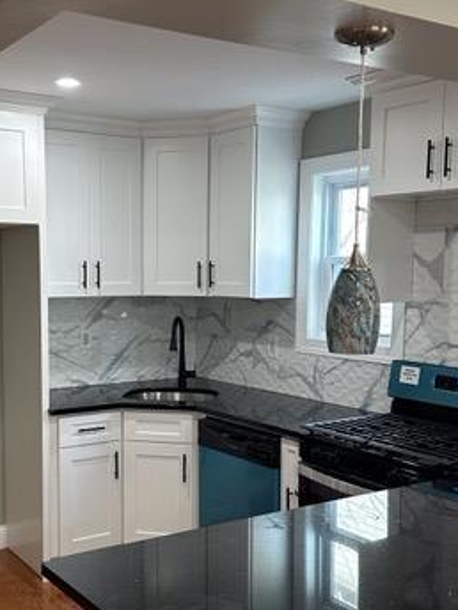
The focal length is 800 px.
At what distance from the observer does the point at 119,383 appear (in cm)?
455

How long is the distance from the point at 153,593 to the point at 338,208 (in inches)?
109

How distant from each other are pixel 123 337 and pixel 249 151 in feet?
4.24

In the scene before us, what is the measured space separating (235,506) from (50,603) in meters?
0.99

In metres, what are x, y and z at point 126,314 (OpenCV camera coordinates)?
(-0.59, 0.06, 4.60)

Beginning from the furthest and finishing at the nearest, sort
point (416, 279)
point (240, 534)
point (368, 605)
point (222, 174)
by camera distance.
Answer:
point (222, 174) → point (416, 279) → point (240, 534) → point (368, 605)

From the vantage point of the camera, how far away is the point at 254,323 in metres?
4.47

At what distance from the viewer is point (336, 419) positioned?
11.9 feet

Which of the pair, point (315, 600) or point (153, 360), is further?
point (153, 360)

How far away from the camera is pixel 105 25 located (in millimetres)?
2653

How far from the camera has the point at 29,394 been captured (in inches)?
156

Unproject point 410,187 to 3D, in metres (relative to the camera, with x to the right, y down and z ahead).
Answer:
(0.69, -0.45, 3.18)

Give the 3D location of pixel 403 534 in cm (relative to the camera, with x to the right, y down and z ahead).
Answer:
(45, 60, 209)

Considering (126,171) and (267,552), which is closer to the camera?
(267,552)

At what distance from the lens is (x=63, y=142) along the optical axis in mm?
4117

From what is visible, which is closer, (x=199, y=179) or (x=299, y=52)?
(x=299, y=52)

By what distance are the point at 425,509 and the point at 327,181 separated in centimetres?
219

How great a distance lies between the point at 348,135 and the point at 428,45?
217 cm

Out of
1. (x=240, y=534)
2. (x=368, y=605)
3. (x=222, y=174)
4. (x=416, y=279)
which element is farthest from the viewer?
(x=222, y=174)

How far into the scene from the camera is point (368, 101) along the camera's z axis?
3553 millimetres

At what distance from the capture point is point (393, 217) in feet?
11.5

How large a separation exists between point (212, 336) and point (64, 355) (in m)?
0.90

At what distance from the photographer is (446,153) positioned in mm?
3047
